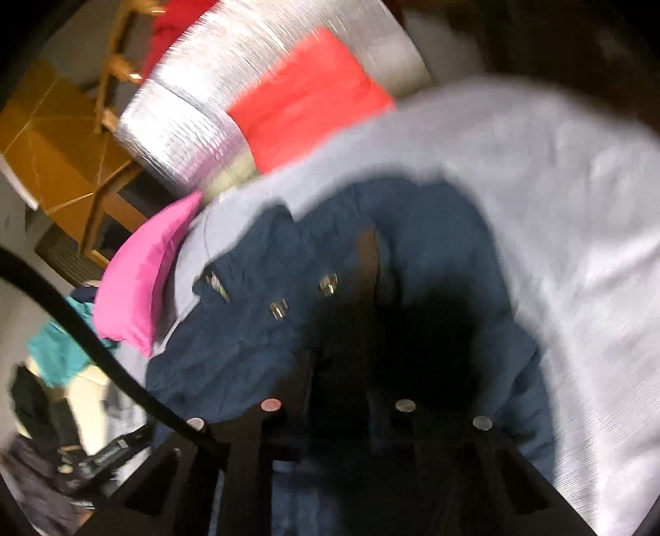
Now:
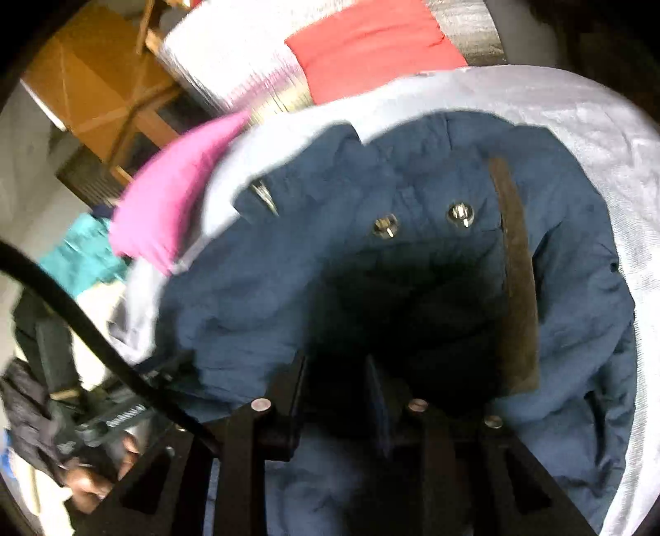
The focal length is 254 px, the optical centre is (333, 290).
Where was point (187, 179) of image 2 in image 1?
[155, 264]
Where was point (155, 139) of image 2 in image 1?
[122, 220]
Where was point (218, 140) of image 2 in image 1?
[176, 224]
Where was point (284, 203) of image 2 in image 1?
[232, 289]
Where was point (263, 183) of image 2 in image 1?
[213, 273]
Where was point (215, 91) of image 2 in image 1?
[171, 167]
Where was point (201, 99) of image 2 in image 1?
[159, 176]
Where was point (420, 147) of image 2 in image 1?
[332, 226]
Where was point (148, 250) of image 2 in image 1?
[128, 333]
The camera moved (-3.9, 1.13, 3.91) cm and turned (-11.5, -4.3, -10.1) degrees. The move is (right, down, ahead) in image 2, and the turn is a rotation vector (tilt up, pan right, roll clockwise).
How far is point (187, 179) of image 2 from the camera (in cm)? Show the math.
In image 1: (155, 264)
Lens distortion: too large to triangulate
Estimated depth ≈ 39.9 cm
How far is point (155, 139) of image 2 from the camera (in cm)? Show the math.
In image 1: (122, 220)
Lens distortion: too large to triangulate
Estimated depth ≈ 59.3 cm
